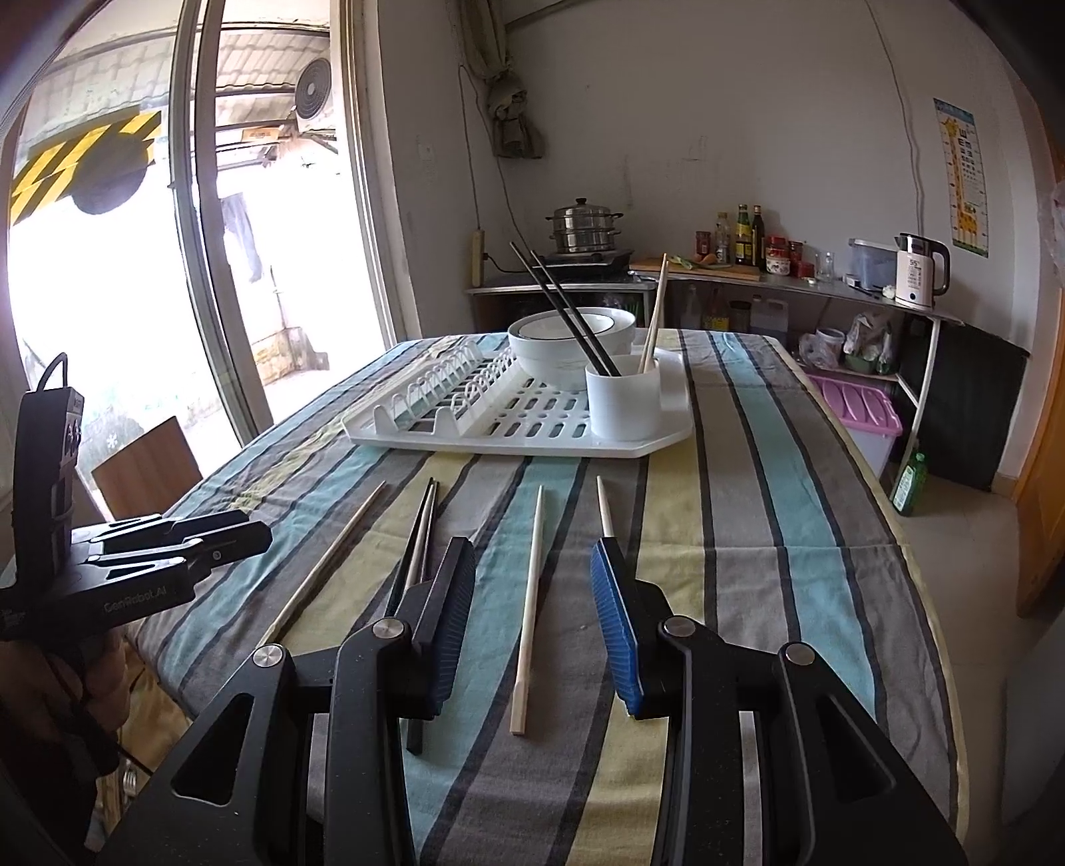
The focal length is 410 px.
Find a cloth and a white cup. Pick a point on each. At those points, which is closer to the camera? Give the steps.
Cloth: at (763, 527), depth ≈ 25.5 cm
White cup: at (623, 404), depth ≈ 34.0 cm
Compare the depths: 25.5 < 34.0
Closer to the camera: cloth
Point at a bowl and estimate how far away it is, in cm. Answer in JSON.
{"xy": [552, 359], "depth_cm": 43.2}
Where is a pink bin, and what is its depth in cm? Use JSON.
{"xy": [866, 413], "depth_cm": 104.8}
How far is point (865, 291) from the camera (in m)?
0.970
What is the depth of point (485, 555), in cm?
27.1
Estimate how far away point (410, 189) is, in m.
1.172
